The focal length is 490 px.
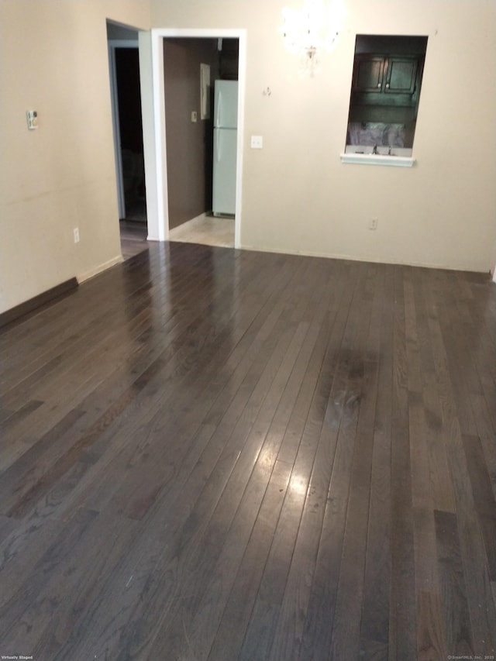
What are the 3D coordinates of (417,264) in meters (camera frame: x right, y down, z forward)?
(1.73, -0.67, 4.97)

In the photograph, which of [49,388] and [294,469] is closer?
[294,469]

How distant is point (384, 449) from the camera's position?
2199mm

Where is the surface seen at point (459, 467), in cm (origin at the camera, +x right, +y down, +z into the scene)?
(91, 59, 210)

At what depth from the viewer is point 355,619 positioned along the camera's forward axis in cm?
145

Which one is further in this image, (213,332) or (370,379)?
(213,332)

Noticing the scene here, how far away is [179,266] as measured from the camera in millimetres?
4680

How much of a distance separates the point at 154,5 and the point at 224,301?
3.08 m

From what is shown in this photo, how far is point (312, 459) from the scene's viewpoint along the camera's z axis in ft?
6.98

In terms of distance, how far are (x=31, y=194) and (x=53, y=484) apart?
2333 millimetres

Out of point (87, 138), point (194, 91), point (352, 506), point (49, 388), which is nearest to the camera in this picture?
point (352, 506)

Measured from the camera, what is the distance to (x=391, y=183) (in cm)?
476

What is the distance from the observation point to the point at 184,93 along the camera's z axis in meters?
5.59

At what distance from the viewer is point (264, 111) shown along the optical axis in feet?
15.7

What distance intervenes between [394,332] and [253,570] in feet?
7.20

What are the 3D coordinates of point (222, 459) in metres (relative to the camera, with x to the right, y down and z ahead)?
(-0.11, 0.55, 2.10)

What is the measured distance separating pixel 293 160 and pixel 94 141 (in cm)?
192

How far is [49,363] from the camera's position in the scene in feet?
9.37

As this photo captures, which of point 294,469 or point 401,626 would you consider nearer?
point 401,626

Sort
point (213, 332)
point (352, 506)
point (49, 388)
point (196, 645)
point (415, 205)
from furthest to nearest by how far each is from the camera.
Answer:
point (415, 205) → point (213, 332) → point (49, 388) → point (352, 506) → point (196, 645)

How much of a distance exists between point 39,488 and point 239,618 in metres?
0.94

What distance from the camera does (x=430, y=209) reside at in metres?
4.76

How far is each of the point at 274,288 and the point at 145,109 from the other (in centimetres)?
248
